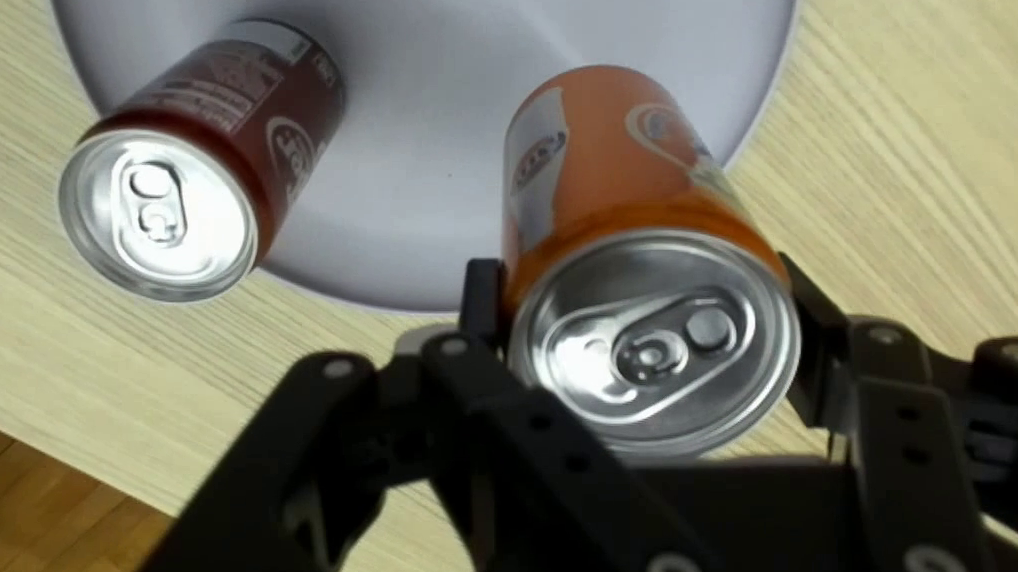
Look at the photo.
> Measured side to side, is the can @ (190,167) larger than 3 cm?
yep
